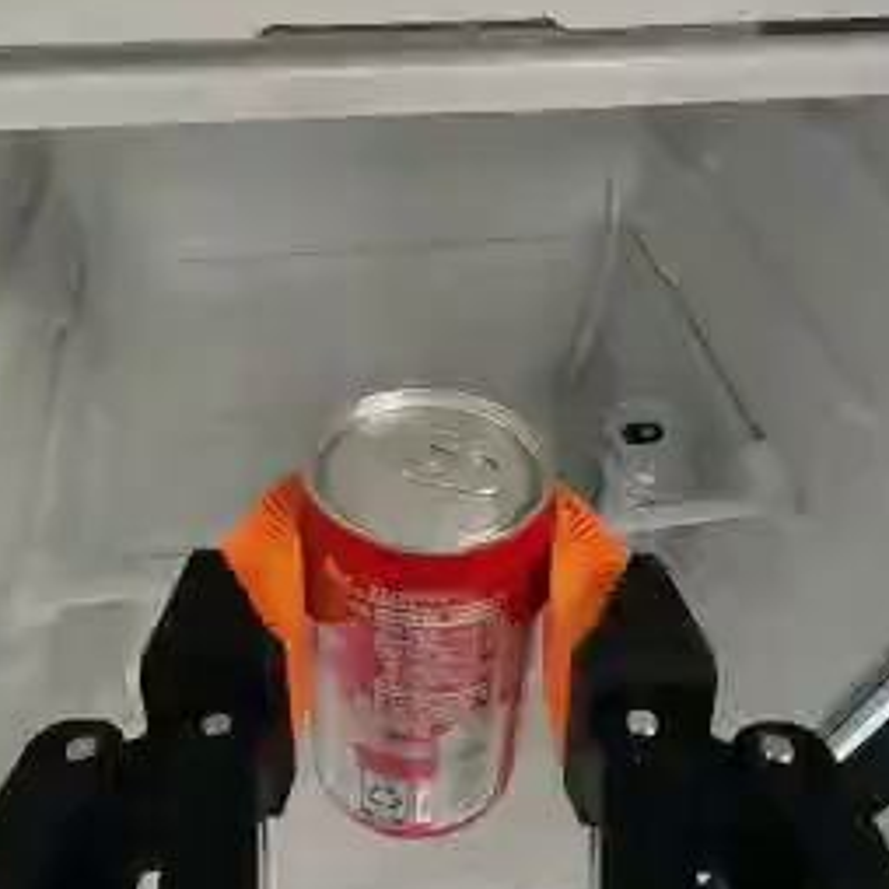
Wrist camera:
Prompt: From this photo, how wide is the silver lid at (428, 470)?
1. 32 millimetres
2. 51 millimetres
Response: 2. 51 millimetres

